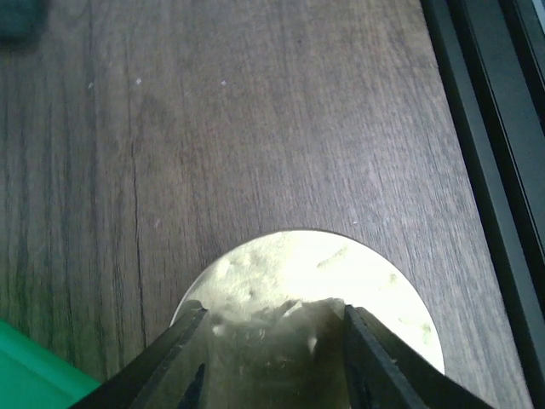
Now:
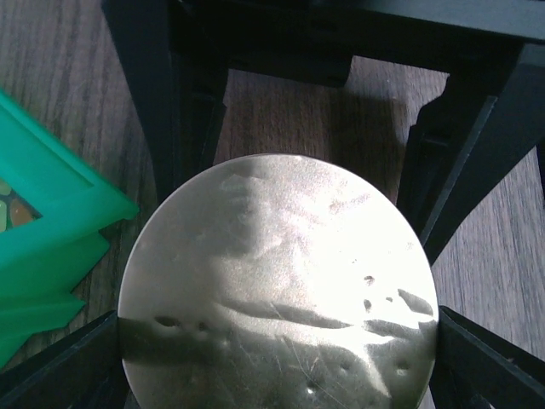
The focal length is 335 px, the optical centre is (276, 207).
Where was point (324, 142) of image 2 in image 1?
hidden
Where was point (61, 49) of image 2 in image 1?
[14, 213]
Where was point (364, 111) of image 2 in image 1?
hidden
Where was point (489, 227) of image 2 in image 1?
[462, 342]
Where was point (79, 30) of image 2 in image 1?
[30, 189]
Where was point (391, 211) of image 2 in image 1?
moved
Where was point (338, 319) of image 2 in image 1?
out of view
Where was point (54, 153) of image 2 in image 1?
[25, 368]
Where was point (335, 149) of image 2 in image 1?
hidden
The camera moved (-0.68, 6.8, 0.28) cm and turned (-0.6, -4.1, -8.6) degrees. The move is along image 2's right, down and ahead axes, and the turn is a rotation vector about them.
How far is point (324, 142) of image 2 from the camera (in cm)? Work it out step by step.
Match in image 1: hidden, so can't triangulate
Depth by eye ≈ 16.2 cm
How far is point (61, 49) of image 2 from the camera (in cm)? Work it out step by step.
Match in image 1: (14, 213)
Lens distortion: small
Without the rotation = (14, 213) rotated by (0.6, 4.1, 8.6) degrees = (53, 174)
Shift in y = 174 - 49 = 125 px
Pixels from centre = 174 - 207 = -33 px
Depth = (focal length * move down - pixels from centre * move ahead) / shift = (335 * 6.8 - (-33) * 0.28) / 125 = (2278 - (-9.24)) / 125 = 2287.24 / 125 = 18.3 cm
